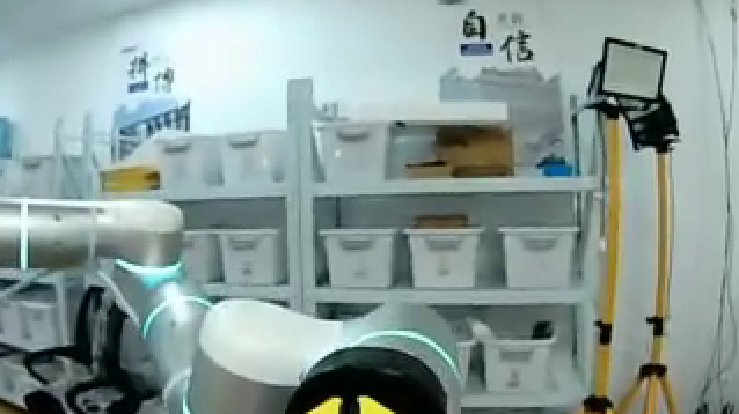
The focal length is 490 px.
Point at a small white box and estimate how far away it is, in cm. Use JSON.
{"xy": [360, 253], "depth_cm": 187.0}
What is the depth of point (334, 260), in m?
1.890
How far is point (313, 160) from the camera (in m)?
1.937
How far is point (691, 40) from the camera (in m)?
1.950
